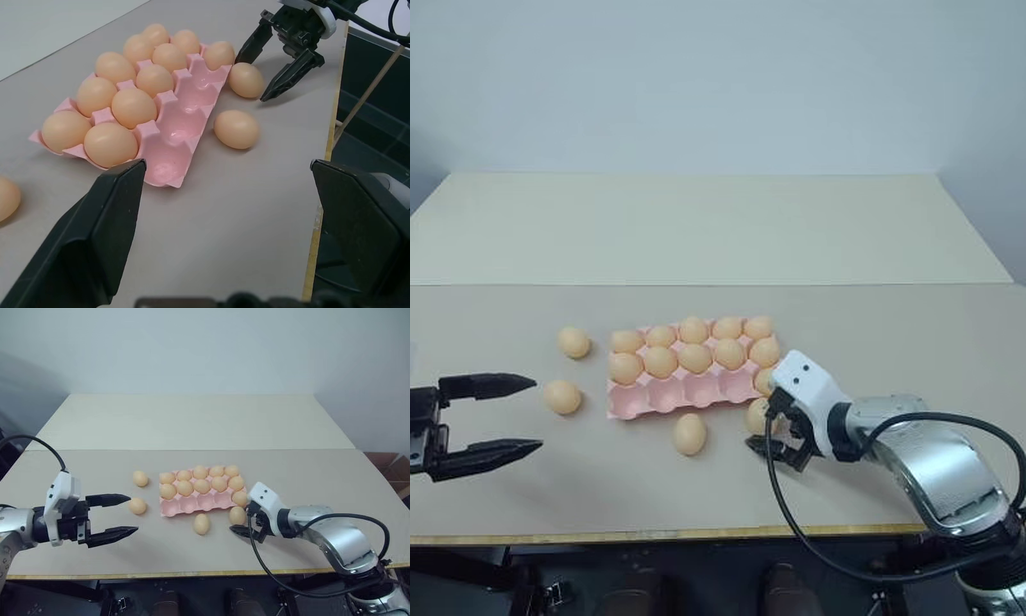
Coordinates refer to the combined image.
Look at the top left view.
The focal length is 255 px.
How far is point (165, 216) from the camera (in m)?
0.205
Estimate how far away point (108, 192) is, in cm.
6.9
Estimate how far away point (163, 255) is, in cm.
18.5
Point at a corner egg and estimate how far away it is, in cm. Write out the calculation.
Pixel: (246, 79)
Endpoints: (239, 96), (254, 66)
Apparent size = sqrt((254 - 239)^2 + (96 - 66)^2) = 34 px
Actual size: about 3.9 cm
Distance from the camera = focal length * actual size / apparent size = 255 * 3.9 / 34 = 29.2 cm
